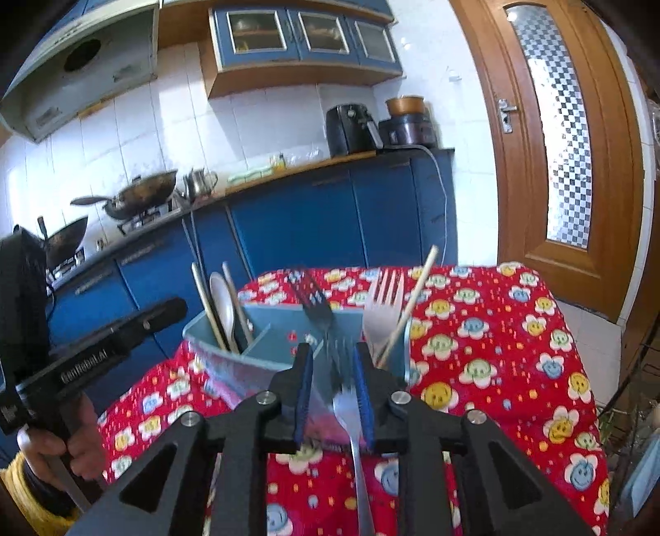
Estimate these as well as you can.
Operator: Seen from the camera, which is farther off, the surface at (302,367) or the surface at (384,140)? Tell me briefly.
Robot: The surface at (384,140) is further.
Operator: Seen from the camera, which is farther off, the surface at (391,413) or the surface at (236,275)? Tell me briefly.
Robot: The surface at (236,275) is further.
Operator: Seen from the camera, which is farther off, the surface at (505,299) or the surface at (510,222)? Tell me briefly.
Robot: The surface at (510,222) is further.
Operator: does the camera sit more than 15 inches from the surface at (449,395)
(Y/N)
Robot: N
